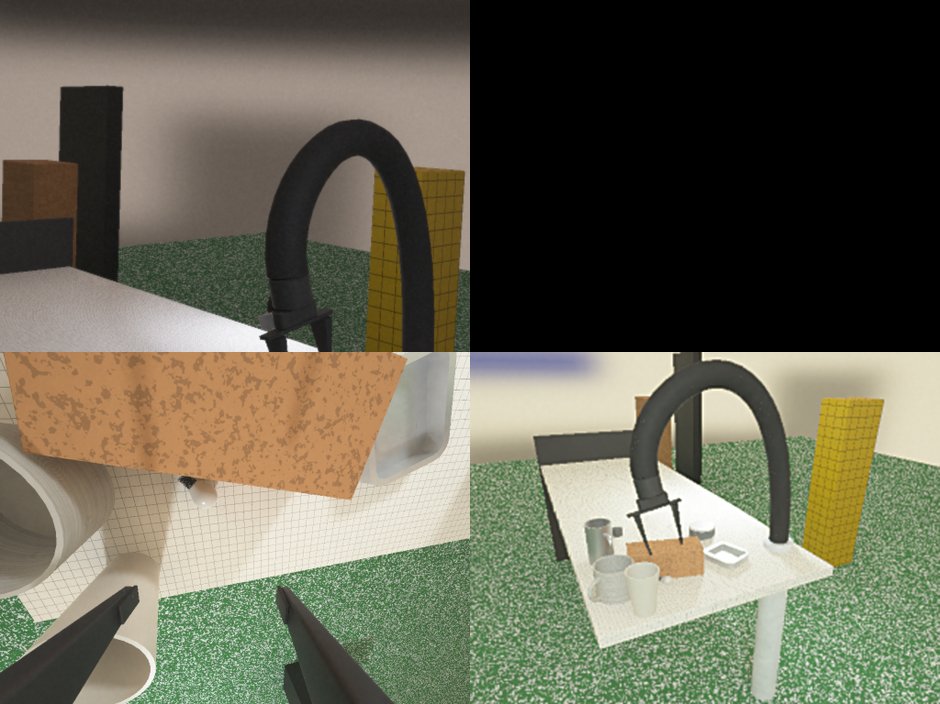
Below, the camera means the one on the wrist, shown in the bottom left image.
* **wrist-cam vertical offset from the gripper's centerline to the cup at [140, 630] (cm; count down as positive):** 3.5
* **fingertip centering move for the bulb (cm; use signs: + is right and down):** [-1.4, -4.3]
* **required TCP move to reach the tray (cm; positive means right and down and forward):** [20.2, -11.2, 13.3]
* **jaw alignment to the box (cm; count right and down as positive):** [0.1, -8.8]
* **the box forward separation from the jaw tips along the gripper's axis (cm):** 2.7
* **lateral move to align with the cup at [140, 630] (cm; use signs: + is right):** -4.5
